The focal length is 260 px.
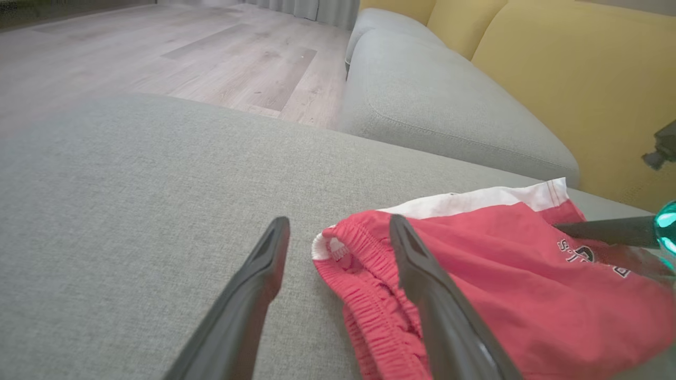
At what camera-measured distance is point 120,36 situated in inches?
56.15

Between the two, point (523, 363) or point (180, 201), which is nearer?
point (523, 363)

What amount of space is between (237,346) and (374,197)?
0.656 ft

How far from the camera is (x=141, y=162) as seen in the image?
22.4 centimetres

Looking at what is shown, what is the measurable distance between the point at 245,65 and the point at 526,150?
149.6 centimetres

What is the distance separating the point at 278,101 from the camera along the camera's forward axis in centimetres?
124.3

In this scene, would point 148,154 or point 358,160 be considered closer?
point 148,154

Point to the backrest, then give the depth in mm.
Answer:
(581, 79), 689 mm

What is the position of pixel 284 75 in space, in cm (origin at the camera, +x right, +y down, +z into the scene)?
(-31.5, -73.9, 150.3)

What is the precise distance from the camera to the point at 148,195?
7.79 inches

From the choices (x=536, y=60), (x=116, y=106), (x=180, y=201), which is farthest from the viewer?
(x=536, y=60)

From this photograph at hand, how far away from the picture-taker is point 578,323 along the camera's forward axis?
0.145m

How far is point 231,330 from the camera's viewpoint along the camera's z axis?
0.061 metres

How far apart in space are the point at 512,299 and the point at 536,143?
22.82 inches

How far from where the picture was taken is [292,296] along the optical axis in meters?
0.161

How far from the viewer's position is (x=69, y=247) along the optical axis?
156 mm

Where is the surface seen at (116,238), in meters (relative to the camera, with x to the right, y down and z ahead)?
(-0.146, 0.025, 0.166)

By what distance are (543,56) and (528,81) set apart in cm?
8.5
